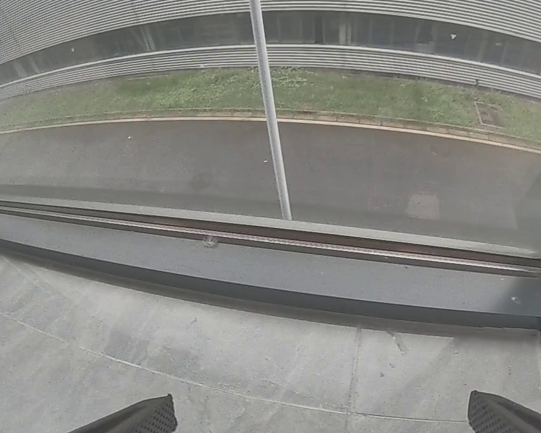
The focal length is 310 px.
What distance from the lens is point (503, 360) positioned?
0.308 meters

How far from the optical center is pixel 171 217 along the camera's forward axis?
44.8 cm

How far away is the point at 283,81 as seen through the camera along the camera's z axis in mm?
252

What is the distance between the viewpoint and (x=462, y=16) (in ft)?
0.562

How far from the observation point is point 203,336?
39.8cm

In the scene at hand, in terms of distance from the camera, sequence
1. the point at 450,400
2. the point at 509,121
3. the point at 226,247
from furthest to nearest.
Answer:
1. the point at 226,247
2. the point at 450,400
3. the point at 509,121

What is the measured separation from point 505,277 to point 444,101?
0.856ft

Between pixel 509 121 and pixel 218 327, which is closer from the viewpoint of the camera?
pixel 509 121

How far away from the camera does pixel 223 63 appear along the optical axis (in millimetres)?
249

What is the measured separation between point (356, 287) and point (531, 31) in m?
0.310

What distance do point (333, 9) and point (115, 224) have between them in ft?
1.382

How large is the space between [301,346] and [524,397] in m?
0.298

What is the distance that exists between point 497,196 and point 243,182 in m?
0.277

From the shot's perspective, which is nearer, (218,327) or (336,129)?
(336,129)

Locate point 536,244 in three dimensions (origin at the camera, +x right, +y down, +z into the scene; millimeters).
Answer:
(330, 29, 308)

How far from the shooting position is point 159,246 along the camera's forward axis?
1.450 feet

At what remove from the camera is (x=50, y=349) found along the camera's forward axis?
413mm

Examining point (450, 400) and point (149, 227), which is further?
point (149, 227)

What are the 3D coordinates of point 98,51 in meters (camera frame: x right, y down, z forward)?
(-0.161, -0.152, 0.260)

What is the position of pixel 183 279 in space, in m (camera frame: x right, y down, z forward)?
(-0.119, 0.084, 0.419)

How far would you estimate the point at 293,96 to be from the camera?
260 mm

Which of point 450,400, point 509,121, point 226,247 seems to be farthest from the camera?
point 226,247

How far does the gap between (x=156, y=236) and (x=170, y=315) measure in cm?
11.5
